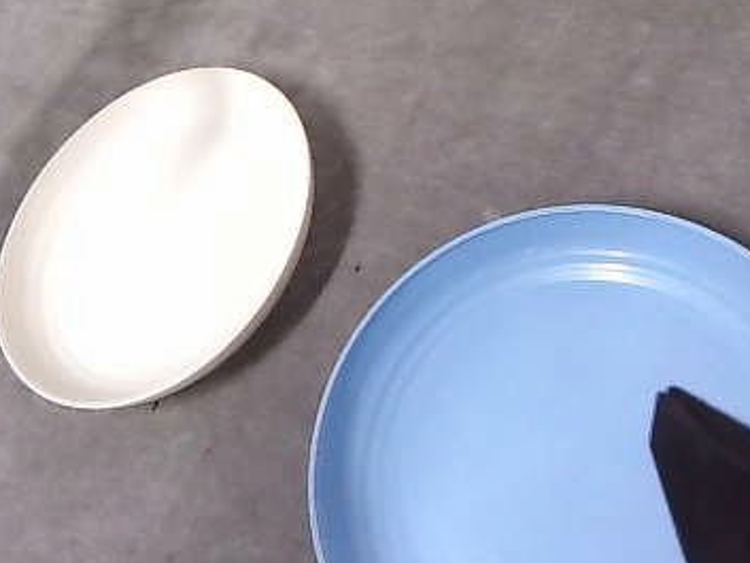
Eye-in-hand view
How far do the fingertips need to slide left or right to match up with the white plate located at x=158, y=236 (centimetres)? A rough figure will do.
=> left 8 cm
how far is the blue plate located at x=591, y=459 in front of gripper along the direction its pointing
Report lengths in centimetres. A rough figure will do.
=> 19 cm
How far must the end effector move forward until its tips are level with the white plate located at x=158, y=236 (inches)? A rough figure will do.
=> 15 in
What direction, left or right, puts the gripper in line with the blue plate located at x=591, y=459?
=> right
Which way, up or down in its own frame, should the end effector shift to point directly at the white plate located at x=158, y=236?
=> down
